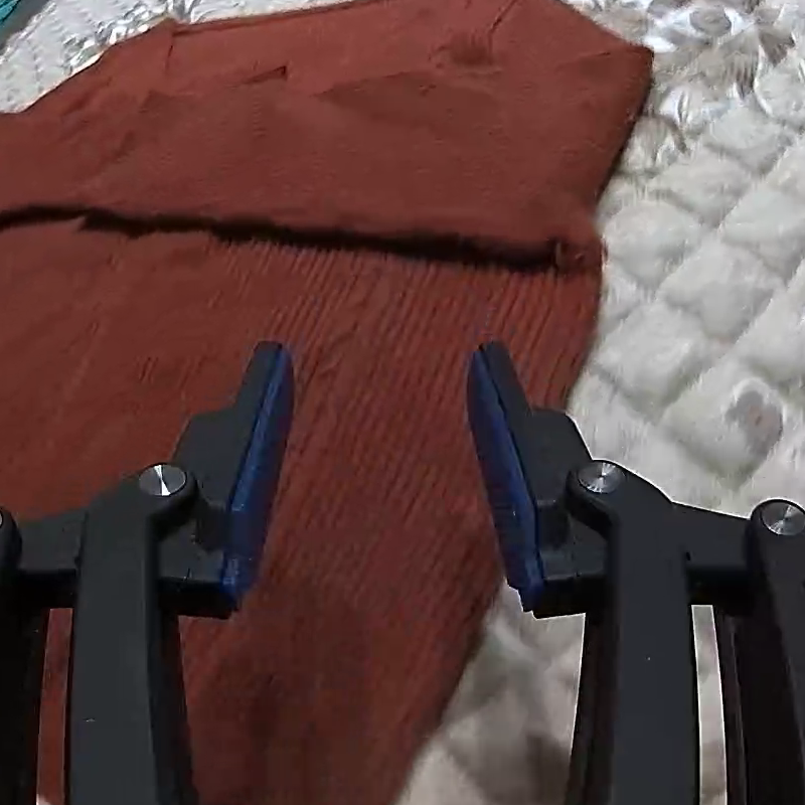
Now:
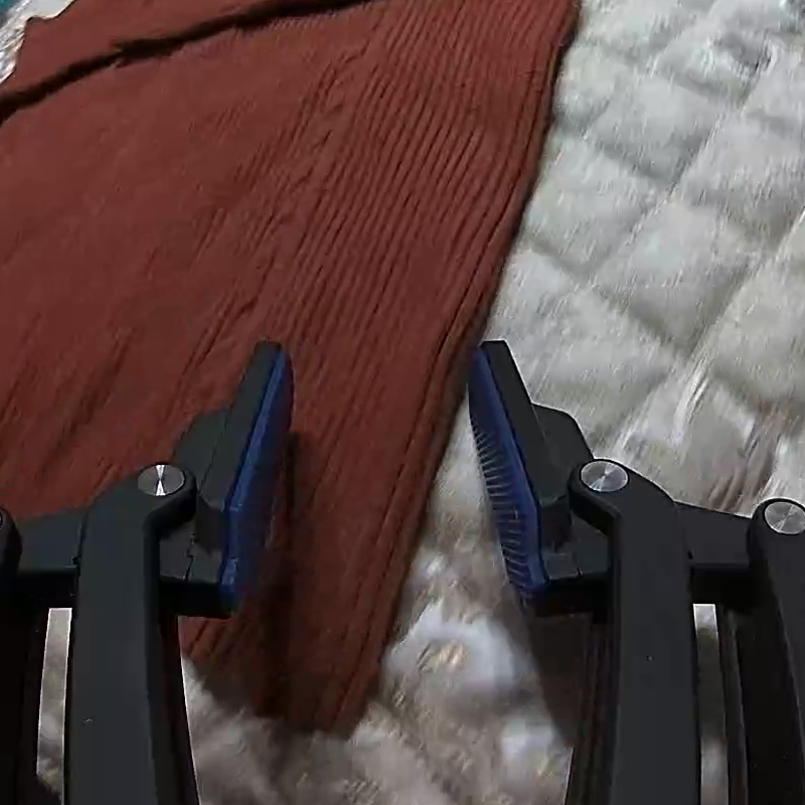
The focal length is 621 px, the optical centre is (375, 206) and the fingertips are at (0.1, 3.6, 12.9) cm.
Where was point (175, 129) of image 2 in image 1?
[139, 354]
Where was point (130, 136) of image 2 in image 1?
[90, 338]
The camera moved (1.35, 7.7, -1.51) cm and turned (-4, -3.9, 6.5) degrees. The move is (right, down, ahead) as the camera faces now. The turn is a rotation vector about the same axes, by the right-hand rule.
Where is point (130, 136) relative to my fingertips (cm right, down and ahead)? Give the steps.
Match in image 1: (90, 338)
Lens distortion: too large to triangulate
Estimated depth ≈ 24.4 cm
Right of the camera ≈ -10.3 cm
Down from the camera ≈ -2.9 cm
Offset = (right, down, depth) − fingertips = (-10.3, -2.9, 24.4) − (0.1, 3.6, 12.9) = (-10.4, -6.5, 11.5) cm
Between the fingers? no
